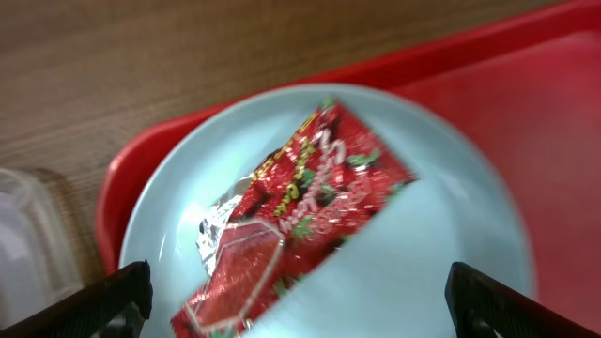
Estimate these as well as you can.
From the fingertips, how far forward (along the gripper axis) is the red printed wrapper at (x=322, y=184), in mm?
roughly 52 mm
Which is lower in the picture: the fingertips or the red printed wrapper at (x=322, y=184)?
the fingertips
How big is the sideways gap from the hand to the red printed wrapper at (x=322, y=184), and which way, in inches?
0.4 in to the right
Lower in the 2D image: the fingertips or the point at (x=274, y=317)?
the point at (x=274, y=317)
